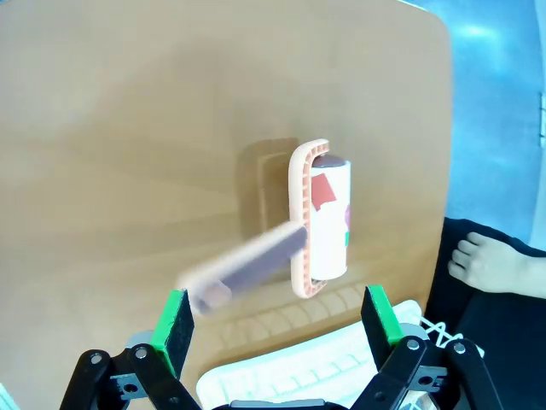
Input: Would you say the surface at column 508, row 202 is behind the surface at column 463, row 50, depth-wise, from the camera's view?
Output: Yes
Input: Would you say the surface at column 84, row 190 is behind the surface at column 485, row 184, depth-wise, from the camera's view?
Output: No
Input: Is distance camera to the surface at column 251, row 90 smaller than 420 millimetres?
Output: Yes
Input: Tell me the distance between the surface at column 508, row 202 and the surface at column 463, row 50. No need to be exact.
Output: roughly 1335 millimetres
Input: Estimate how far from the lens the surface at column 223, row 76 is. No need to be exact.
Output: The camera is 227 millimetres from the surface at column 223, row 76.
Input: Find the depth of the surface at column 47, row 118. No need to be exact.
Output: Looks like 184 millimetres.
